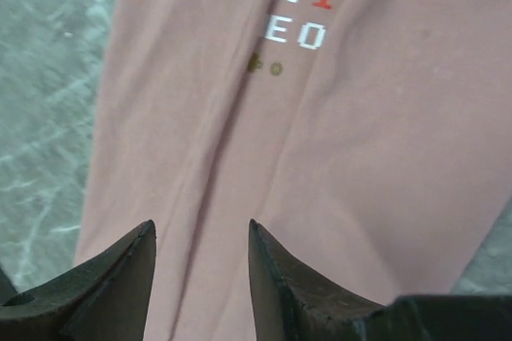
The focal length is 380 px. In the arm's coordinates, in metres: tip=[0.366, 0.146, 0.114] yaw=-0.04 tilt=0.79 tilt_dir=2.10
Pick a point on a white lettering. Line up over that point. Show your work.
White lettering: at (278, 29)
Where the gripper would land: (282, 181)
Gap right in the picture: about -0.004 m
Gap up in the picture: about 0.087 m
Picture right, in the arm's axes = (cos(yaw), sin(yaw)) = (cos(-0.04), sin(-0.04)) = (0.999, -0.040)
Picture up, in the arm's axes = (-sin(yaw), cos(yaw)) = (0.040, 0.999)
Move = gap right * picture right + gap up * picture up = -0.004 * (0.999, -0.040) + 0.087 * (0.040, 0.999) = (-0.001, 0.087) m
Target = tip + move = (0.366, 0.146) + (-0.001, 0.087) = (0.365, 0.233) m
Distance to move = sqrt((-0.001)^2 + 0.087^2) = 0.087 m
Lined up before the move (within 0.02 m)? 0.087 >= 0.02, so no
